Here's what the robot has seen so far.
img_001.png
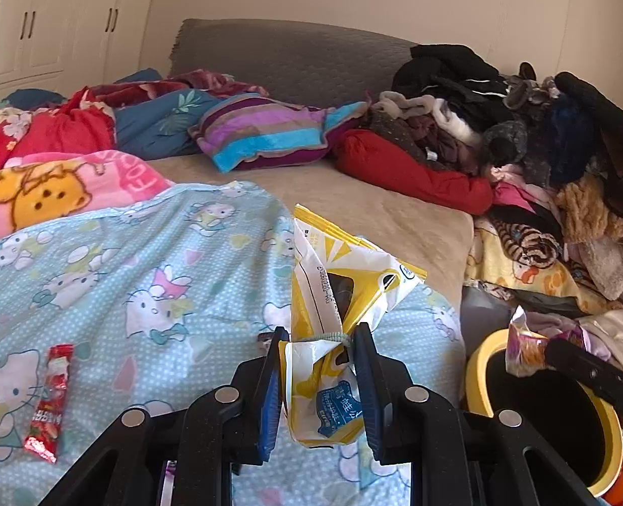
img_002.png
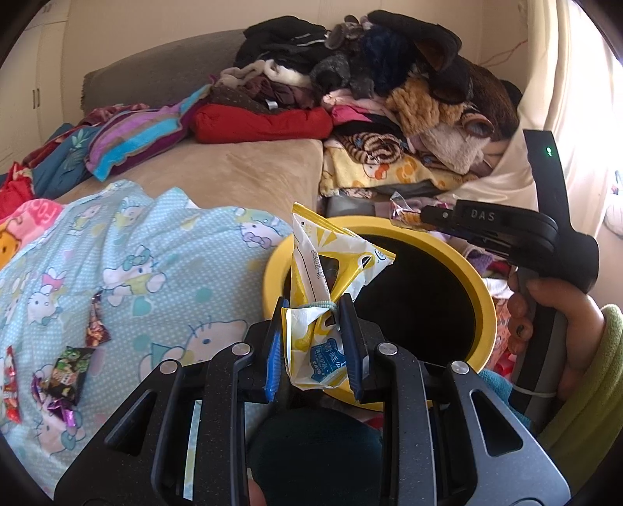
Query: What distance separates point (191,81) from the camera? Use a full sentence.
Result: The camera is separated from point (191,81) by 110.0 cm.
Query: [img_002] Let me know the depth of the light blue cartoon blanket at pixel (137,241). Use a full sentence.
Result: The distance between the lens and the light blue cartoon blanket at pixel (137,241) is 28.9 cm.
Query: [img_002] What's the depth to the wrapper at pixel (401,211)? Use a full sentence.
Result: Seen from the camera, the wrapper at pixel (401,211) lies at a depth of 23.3 cm.
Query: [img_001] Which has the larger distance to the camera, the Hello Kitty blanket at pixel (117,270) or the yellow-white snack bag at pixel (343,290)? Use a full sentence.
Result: Of the Hello Kitty blanket at pixel (117,270) and the yellow-white snack bag at pixel (343,290), the one farther from the camera is the Hello Kitty blanket.
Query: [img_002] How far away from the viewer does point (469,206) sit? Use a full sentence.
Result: From where the picture was taken, point (469,206) is about 14.5 cm away.
